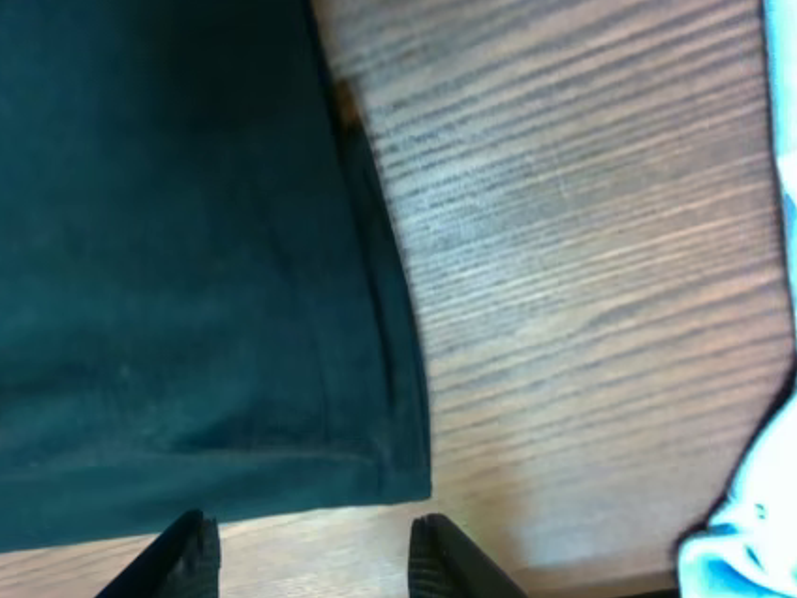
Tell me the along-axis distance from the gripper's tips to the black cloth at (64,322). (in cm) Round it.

9

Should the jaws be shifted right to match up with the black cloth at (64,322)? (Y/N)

N

